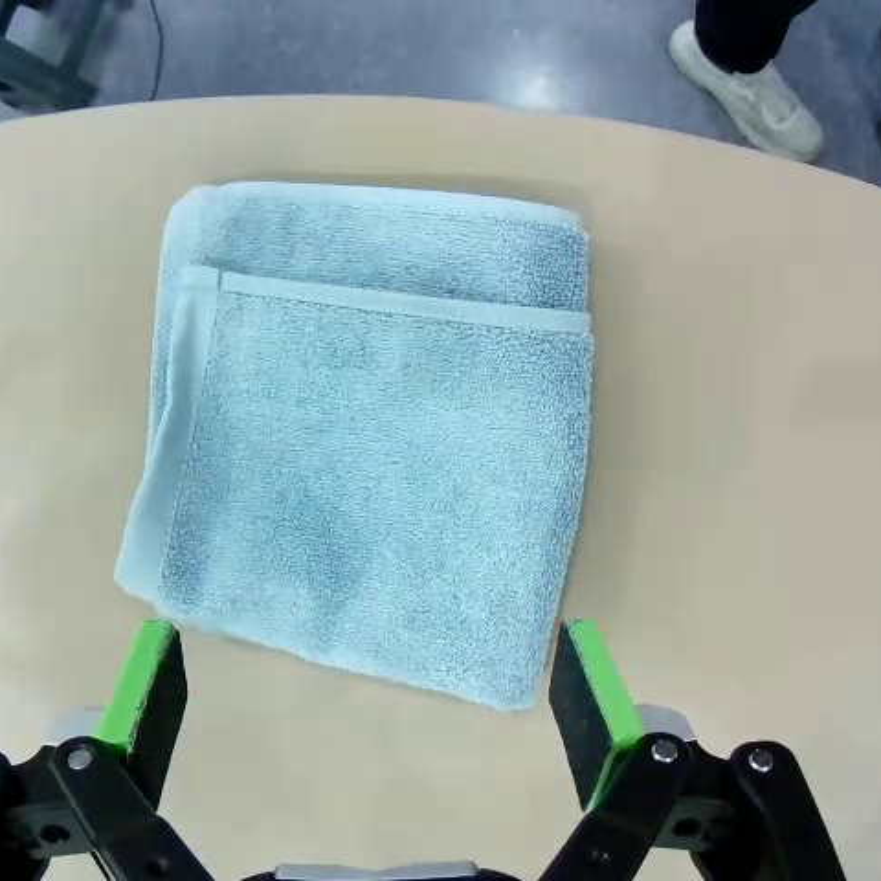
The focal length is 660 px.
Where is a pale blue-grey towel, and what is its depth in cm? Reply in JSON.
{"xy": [368, 441], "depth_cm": 26.5}
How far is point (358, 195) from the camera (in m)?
0.239
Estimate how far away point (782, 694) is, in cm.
22.8
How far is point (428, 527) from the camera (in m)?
0.262
